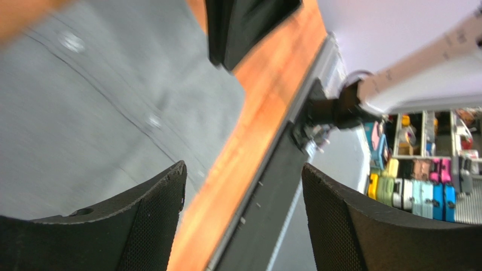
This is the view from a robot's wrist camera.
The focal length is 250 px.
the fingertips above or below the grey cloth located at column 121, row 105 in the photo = below
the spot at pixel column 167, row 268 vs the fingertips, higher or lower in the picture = lower
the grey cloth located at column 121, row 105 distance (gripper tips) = 0.166 m
